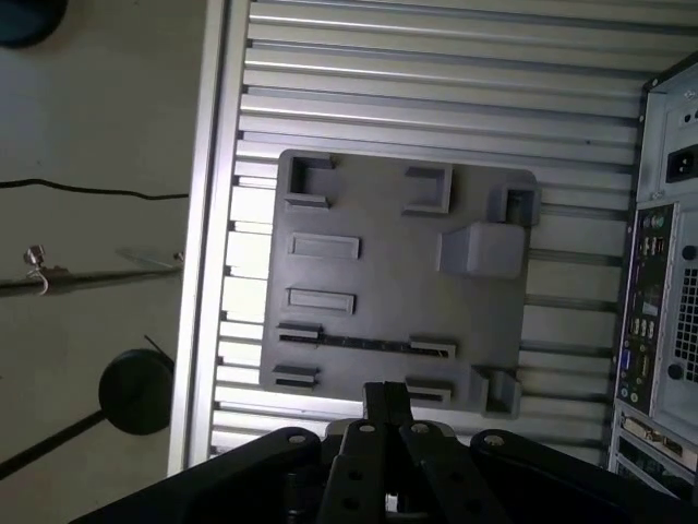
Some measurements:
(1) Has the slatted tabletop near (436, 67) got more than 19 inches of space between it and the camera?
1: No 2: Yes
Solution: 1
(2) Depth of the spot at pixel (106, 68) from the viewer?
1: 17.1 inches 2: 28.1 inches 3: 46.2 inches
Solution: 3
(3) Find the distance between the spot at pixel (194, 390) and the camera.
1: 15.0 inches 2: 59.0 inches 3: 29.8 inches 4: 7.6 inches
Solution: 1
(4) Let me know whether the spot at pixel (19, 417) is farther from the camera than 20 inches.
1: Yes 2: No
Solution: 1
